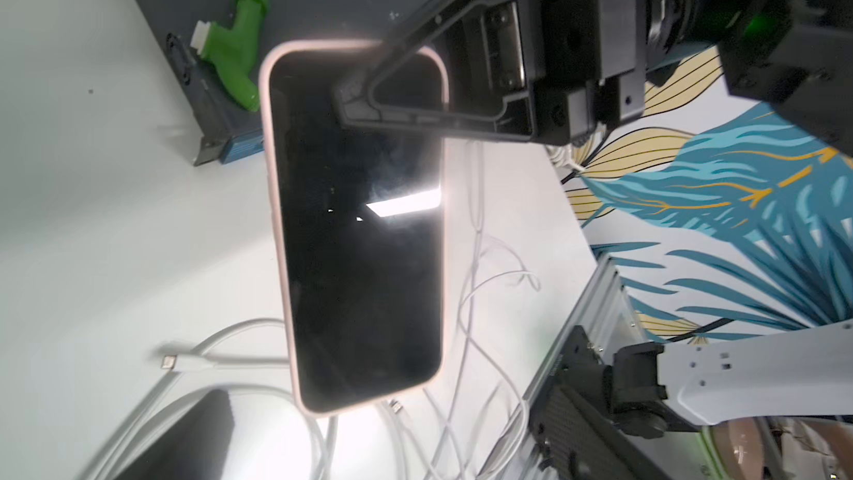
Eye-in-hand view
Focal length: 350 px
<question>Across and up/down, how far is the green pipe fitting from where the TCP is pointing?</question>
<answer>I'd say 4.6 inches to the left and 2.7 inches up.</answer>
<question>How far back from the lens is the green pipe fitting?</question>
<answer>Approximately 10.1 inches.</answer>
